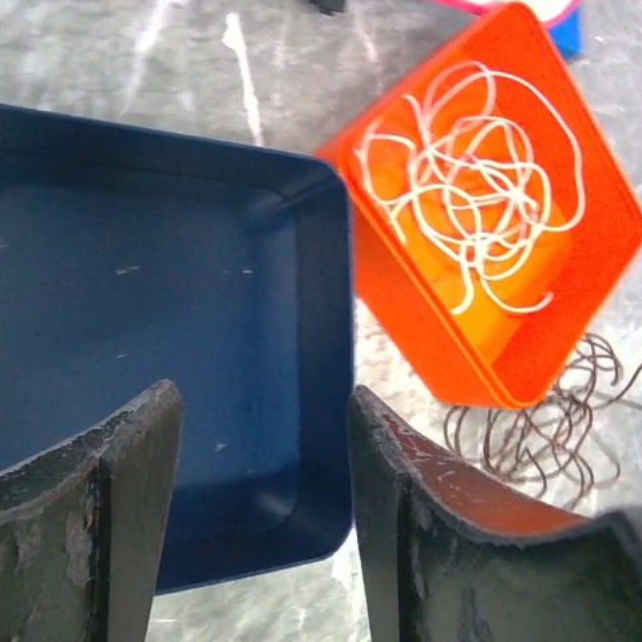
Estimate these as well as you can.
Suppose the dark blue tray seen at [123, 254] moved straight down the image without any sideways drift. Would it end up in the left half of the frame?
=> yes
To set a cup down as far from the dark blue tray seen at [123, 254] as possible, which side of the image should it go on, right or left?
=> right
